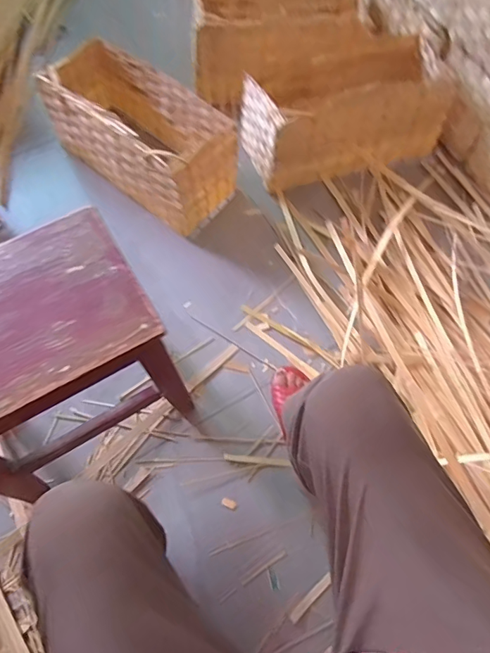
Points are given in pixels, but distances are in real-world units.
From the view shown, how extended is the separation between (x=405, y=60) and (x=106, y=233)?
0.907 metres

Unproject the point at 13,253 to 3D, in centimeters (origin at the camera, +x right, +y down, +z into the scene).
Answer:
(-29.3, -9.2, 59.2)

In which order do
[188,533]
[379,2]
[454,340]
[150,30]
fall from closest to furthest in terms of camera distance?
[188,533]
[454,340]
[379,2]
[150,30]

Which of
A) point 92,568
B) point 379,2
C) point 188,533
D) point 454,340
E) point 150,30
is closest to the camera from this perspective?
point 92,568

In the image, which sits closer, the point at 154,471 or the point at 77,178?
the point at 154,471

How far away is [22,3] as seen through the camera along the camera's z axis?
1.421 meters

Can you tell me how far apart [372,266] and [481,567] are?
26.83 inches

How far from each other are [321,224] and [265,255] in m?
0.152

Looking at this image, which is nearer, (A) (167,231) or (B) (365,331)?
(B) (365,331)

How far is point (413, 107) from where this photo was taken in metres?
1.018

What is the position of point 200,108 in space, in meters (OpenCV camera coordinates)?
(-0.097, -0.471, 1.012)

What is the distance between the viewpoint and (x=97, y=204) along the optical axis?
107.6 cm

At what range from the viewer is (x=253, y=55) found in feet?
3.445

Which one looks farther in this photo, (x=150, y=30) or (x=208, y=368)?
(x=150, y=30)

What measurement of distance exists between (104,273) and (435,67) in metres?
0.945

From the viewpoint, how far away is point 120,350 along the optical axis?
1.780 feet

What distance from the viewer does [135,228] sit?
103.7 centimetres

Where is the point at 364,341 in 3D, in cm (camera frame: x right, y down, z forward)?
(23.9, 3.0, 93.6)

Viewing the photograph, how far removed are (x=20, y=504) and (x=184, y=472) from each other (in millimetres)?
274

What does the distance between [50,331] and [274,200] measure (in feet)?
2.331

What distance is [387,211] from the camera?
1.085 metres

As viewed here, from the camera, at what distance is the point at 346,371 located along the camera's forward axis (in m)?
0.398

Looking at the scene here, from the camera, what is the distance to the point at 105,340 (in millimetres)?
544
